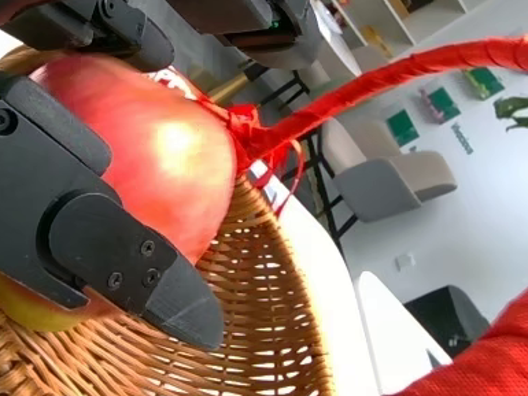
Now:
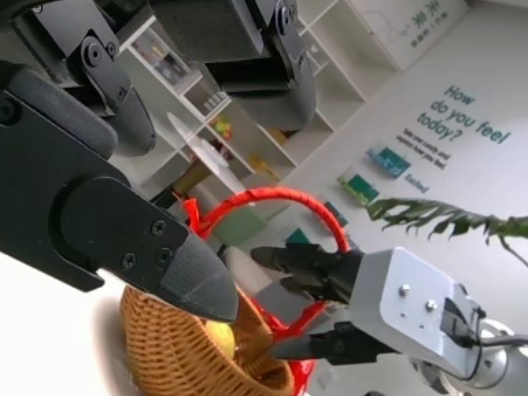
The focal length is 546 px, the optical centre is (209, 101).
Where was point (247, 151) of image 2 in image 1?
[362, 21]
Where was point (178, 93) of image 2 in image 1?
out of view
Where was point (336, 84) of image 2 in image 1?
out of view
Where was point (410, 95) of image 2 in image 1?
out of view
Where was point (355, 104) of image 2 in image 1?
out of view
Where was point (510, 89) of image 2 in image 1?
out of view
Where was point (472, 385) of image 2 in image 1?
out of view
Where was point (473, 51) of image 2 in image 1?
out of view
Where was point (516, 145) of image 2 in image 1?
out of view
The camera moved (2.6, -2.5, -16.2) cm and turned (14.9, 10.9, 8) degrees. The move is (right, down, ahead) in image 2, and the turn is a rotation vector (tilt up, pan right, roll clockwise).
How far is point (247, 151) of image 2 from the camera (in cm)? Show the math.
Same point in image 1: (362, 21)
Lens distortion: small
With the camera's turn undone = (362, 21) rotated by (-14.9, -10.9, -8) degrees = (251, 151)
Parallax in x = 251 - 247 = 4 px, too small to triangulate
Depth ~ 422.7 cm
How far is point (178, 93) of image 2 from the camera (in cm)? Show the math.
Same point in image 1: out of view, so can't triangulate
Depth ~ 393.7 cm
